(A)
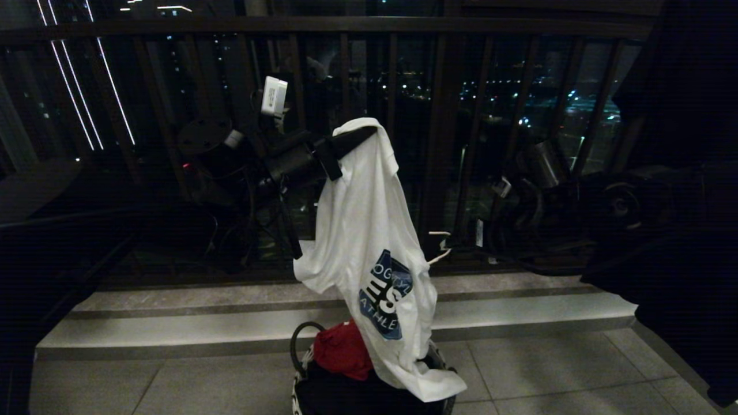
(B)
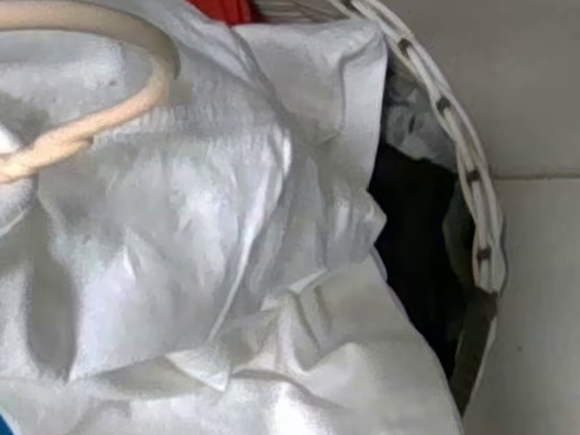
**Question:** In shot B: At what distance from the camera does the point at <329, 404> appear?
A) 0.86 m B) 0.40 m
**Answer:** B) 0.40 m

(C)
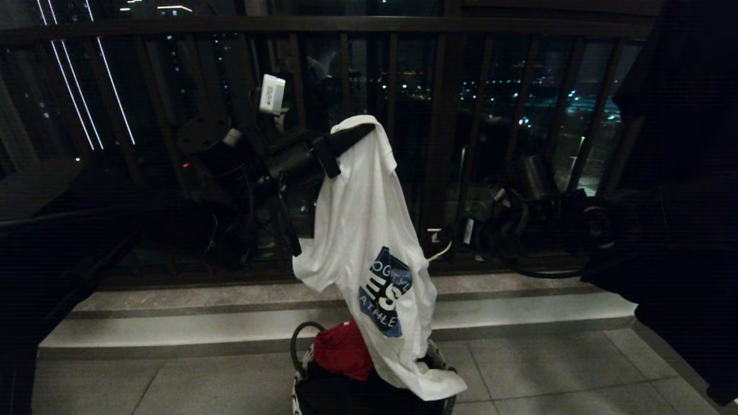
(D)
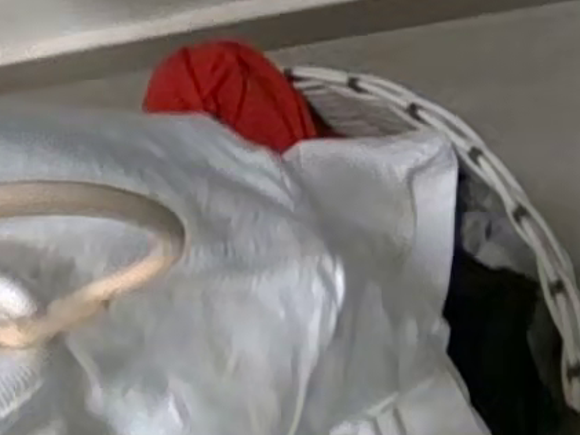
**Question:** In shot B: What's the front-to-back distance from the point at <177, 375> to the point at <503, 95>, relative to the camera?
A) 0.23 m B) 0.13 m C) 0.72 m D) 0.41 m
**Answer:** D) 0.41 m

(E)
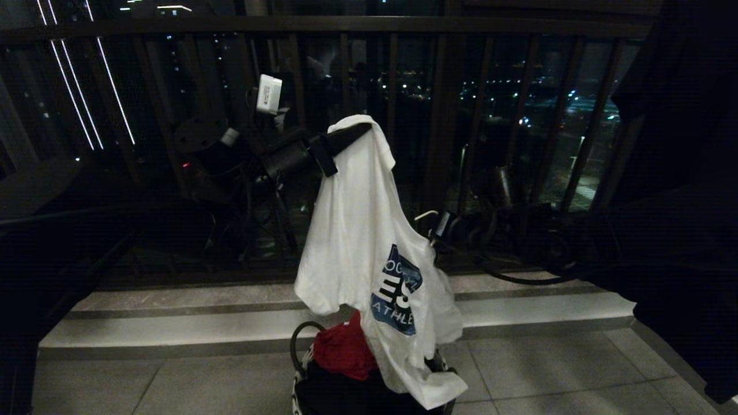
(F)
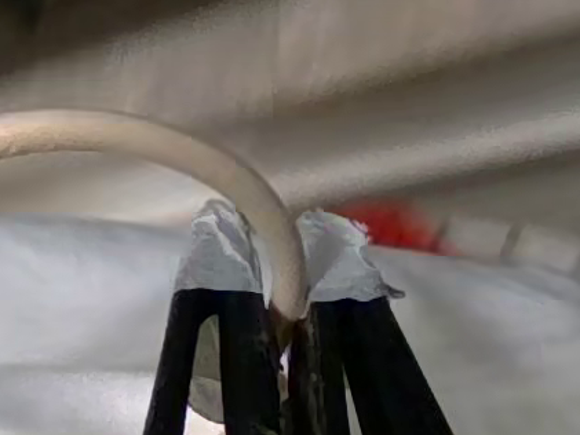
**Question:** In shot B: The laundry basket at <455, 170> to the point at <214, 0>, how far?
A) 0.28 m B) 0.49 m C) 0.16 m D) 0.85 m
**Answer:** C) 0.16 m

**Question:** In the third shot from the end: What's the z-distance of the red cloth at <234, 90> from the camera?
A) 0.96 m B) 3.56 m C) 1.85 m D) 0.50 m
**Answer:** D) 0.50 m

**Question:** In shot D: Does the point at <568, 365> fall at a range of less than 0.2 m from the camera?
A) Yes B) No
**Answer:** B) No

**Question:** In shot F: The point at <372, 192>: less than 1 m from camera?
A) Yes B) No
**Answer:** A) Yes

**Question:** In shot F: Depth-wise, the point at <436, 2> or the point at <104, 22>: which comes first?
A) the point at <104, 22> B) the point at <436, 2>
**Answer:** B) the point at <436, 2>

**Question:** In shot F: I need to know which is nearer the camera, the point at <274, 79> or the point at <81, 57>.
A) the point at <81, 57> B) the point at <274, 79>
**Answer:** B) the point at <274, 79>

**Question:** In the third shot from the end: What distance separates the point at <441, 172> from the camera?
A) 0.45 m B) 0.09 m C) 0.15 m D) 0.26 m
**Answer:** A) 0.45 m

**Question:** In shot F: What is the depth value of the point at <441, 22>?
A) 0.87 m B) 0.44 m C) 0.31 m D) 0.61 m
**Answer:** D) 0.61 m

